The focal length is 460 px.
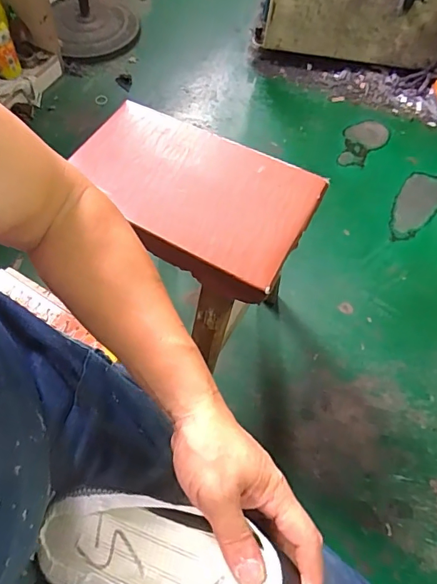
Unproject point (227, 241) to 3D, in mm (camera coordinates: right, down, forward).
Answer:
(9, -72, 638)

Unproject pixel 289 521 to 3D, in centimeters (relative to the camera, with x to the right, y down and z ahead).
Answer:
(4.6, 15.7, 33.8)

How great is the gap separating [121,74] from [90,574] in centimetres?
162.5

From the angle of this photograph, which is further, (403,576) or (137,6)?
(137,6)

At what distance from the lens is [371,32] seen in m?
1.56

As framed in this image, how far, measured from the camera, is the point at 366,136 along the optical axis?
1.51 meters

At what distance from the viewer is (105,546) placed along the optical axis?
1.211ft

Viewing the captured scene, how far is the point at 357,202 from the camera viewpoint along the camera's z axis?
1.37 metres

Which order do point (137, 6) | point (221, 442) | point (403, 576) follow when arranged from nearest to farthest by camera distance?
point (221, 442)
point (403, 576)
point (137, 6)

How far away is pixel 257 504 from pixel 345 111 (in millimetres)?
1484

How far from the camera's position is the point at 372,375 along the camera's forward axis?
1.11 meters

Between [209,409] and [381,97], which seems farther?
[381,97]

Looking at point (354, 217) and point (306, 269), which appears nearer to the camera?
point (306, 269)

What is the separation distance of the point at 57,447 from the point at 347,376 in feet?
2.65

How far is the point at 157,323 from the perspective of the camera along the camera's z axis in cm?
36.8

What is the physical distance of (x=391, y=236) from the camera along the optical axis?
1.33 meters

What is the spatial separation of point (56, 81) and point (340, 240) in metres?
1.19

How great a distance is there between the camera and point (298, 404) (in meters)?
1.05

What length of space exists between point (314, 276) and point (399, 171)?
1.673ft

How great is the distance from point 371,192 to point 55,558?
127.9cm

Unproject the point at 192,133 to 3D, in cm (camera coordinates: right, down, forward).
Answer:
(-4.4, -25.6, 72.3)

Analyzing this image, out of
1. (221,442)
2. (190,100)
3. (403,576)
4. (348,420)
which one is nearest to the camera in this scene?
(221,442)

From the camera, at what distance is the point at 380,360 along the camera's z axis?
44.54 inches
